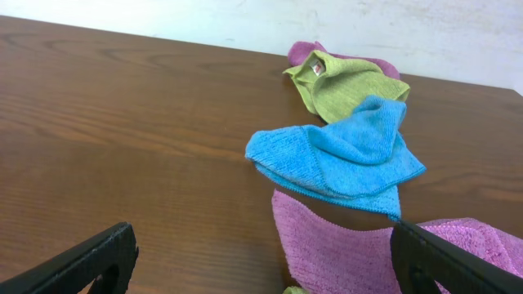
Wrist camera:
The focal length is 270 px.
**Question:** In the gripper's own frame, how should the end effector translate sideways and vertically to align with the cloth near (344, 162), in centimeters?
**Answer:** 10.3 cm to the right, 8.2 cm down

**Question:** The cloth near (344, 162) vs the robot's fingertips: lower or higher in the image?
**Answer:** higher

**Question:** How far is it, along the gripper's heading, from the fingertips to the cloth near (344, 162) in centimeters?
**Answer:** 21.7 cm

